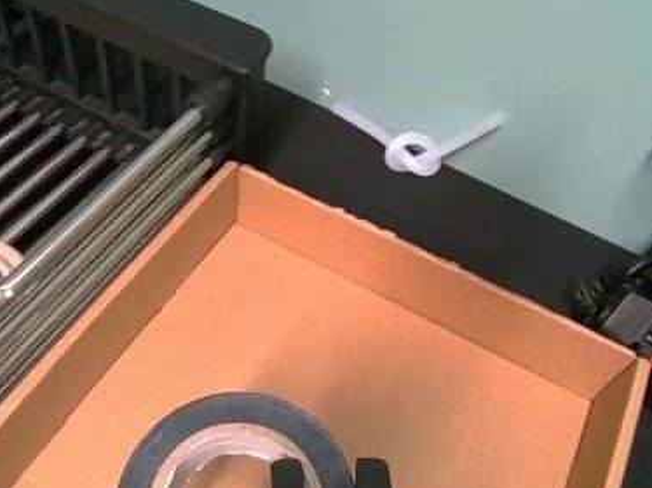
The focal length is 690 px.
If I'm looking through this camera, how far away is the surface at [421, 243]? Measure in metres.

0.354 metres.

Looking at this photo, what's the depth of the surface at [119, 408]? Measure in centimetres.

27.7 centimetres.

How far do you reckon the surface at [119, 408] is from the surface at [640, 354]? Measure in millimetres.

219 millimetres.

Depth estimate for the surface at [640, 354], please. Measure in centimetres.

29.1 centimetres.

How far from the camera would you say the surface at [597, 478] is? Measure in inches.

9.8 inches.

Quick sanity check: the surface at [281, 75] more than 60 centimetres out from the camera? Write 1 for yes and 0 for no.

0

